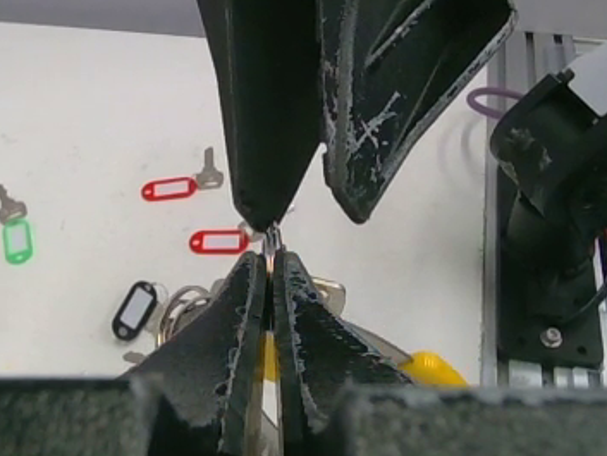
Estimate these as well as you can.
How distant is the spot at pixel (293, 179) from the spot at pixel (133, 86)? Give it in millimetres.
~546 millimetres
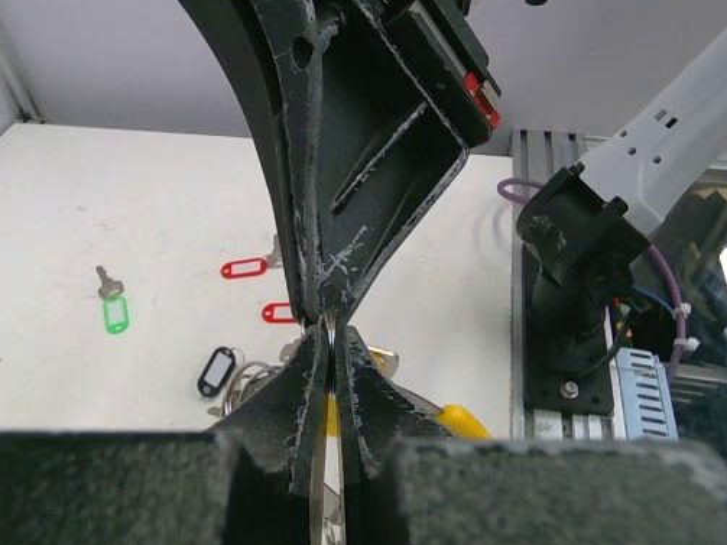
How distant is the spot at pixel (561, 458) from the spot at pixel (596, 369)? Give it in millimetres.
~489 millimetres
